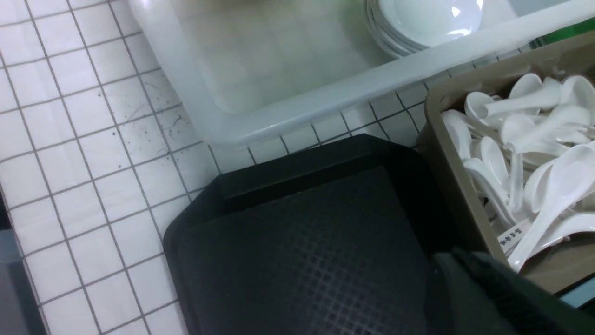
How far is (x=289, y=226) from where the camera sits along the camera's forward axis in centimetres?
46.0

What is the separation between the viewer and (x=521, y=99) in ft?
1.570

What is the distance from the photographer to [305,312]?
1.448ft

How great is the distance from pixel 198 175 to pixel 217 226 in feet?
0.195

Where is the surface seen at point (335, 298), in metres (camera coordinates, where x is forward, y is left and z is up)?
(0.452, -0.031, -0.131)

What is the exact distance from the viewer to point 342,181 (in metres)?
0.487

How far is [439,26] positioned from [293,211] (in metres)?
0.265

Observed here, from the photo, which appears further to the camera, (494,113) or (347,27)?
(347,27)

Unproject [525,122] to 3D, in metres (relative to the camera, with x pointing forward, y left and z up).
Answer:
(0.471, -0.244, 0.059)

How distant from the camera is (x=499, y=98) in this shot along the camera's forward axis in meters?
0.503

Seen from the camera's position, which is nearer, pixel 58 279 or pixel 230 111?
pixel 58 279

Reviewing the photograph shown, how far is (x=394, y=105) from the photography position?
0.530 metres

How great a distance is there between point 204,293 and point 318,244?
128mm

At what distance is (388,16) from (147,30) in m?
0.256

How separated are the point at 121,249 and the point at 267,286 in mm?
150

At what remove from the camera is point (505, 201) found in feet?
1.527

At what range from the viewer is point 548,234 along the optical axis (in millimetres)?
459

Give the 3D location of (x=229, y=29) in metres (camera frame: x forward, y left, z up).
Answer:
(0.506, 0.091, 0.175)

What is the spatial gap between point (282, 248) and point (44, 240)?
0.232 metres

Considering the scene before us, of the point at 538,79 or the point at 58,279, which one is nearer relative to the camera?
the point at 58,279

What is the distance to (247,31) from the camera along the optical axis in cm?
51.0
